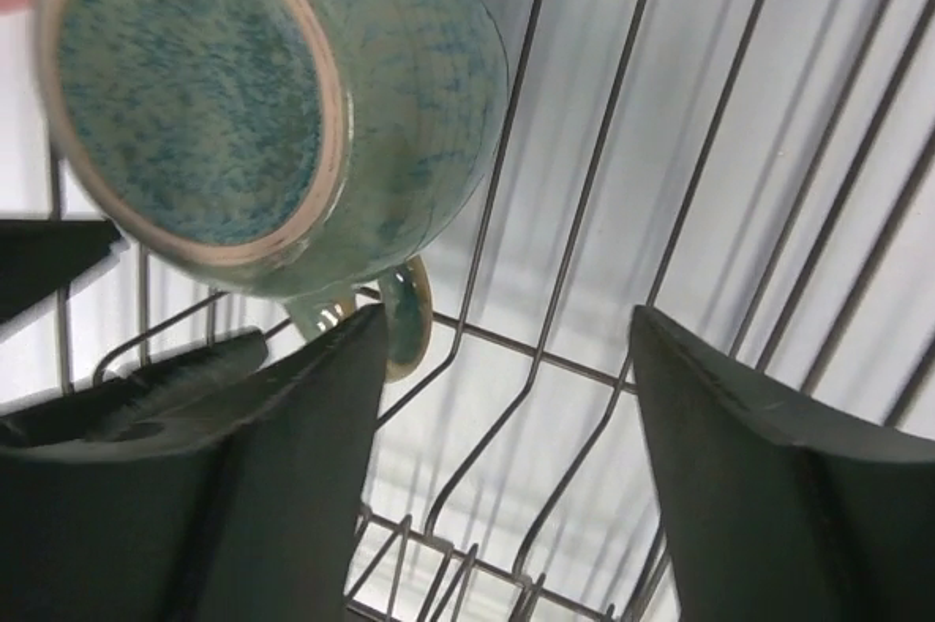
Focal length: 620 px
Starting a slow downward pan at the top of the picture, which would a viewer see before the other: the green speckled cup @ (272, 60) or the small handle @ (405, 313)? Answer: The green speckled cup
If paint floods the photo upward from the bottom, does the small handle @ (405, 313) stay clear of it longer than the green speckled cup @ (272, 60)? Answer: No
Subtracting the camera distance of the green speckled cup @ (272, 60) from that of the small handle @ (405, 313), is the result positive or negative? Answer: Positive
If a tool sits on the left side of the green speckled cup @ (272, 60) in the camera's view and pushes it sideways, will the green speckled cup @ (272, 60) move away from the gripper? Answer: No
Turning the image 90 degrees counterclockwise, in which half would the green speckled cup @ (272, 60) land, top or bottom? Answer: Bottom
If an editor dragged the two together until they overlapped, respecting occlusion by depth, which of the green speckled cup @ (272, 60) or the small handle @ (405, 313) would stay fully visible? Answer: The green speckled cup
